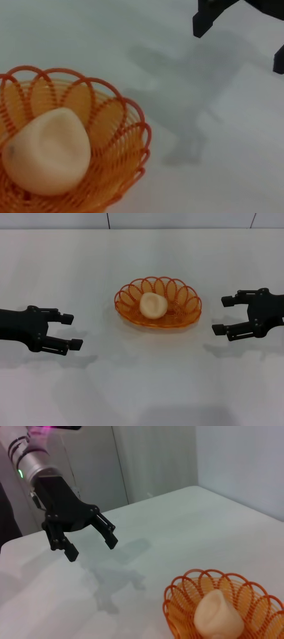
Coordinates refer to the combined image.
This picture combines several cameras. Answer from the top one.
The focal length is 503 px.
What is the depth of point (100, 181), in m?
0.358
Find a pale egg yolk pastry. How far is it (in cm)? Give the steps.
Location: (46, 151)
Opposite edges: (14, 182), (85, 130)
Size in pixels = sqrt((85 - 14)**2 + (182 - 130)**2) = 88 px
Physical size ~ 6.3 cm
Depth = focal length * physical size / size in pixels = 503 * 6.3 / 88 = 36.0 cm
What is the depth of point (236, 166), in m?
0.456
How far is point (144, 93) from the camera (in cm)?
51.2
